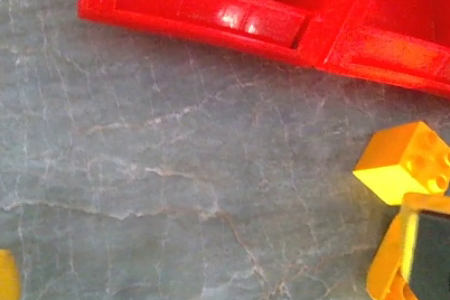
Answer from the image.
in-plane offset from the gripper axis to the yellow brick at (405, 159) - Right 9 cm / down 5 cm.
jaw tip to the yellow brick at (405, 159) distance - 16 cm.
